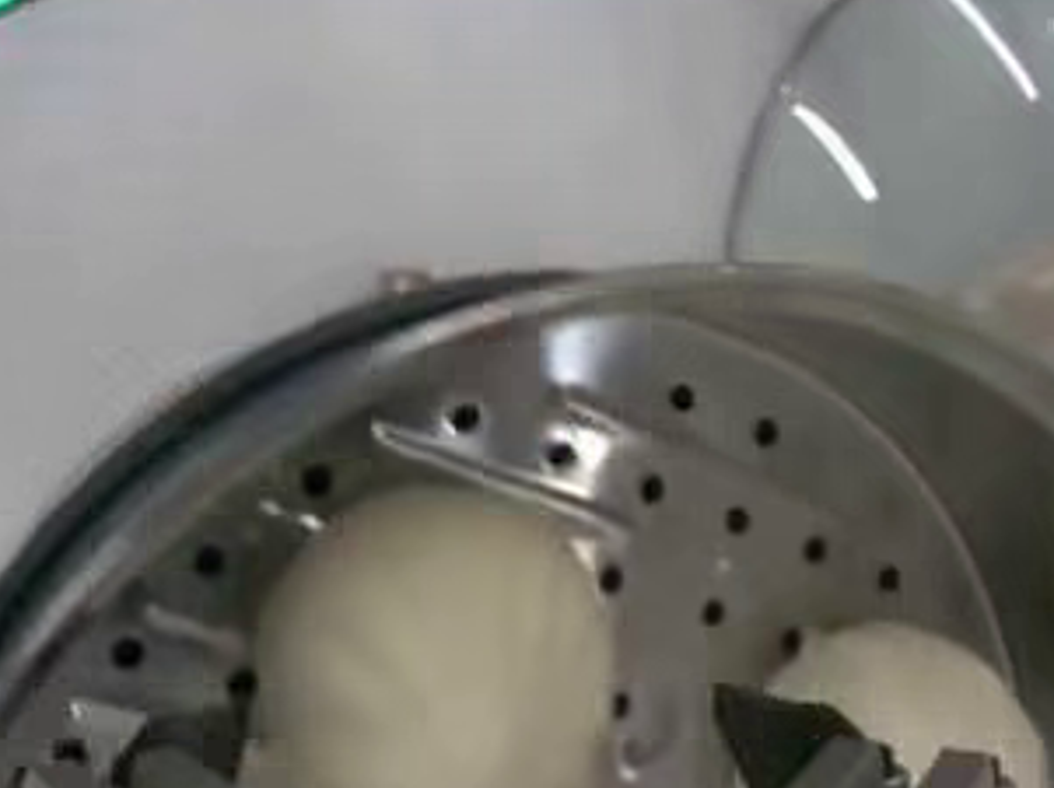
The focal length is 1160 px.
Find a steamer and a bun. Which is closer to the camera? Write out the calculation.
Steamer: at (779, 471), depth ≈ 28.2 cm
Bun: at (435, 635), depth ≈ 22.5 cm
Comparison: 22.5 < 28.2
Answer: bun
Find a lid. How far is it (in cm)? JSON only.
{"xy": [1024, 155], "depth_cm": 47.9}
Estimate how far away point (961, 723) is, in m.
0.271
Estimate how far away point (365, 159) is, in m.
0.397
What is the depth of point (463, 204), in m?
0.408
